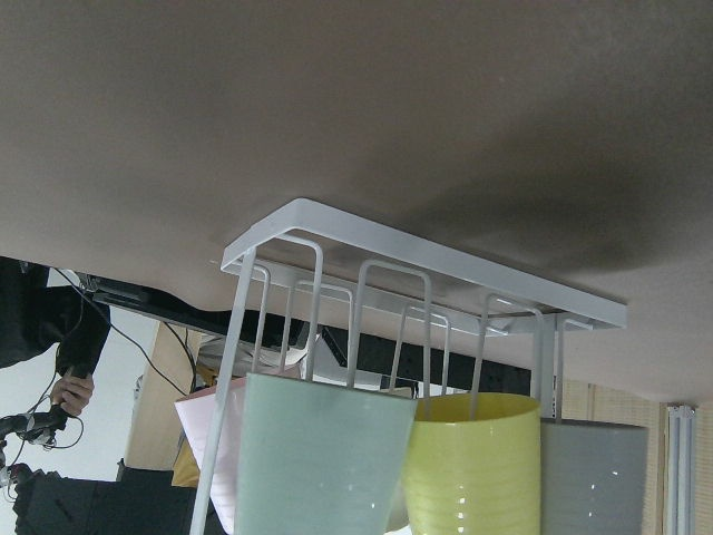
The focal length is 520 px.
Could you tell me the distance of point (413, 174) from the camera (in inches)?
7.48

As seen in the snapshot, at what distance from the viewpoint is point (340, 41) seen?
124mm

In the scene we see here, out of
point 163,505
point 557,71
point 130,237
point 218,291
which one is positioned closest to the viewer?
point 557,71

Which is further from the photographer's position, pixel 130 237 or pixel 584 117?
pixel 130 237

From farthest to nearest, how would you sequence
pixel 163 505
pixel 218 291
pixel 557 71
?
pixel 163 505
pixel 218 291
pixel 557 71

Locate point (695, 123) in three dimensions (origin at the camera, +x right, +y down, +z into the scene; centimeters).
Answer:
(8.8, -3.8, 13.3)

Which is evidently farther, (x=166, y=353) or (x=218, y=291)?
(x=166, y=353)

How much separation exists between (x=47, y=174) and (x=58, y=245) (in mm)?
190

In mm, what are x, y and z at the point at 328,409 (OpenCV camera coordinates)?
(-11, 52, 195)

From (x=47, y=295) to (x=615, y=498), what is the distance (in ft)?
4.97

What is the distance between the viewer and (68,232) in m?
0.37

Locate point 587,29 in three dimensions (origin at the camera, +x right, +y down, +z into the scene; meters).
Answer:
(0.048, -0.050, 0.108)

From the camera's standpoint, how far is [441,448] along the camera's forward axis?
229 millimetres

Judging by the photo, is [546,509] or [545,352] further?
[545,352]

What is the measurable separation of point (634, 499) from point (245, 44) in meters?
0.27

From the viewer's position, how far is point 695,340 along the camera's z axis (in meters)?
0.40

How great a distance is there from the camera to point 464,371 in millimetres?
718

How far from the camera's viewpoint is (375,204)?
0.23 meters

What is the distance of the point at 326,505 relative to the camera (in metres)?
0.19

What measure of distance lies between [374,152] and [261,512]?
0.14m

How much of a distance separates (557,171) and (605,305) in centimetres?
17.8

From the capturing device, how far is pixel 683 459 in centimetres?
88.0

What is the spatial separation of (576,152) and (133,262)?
0.38 metres
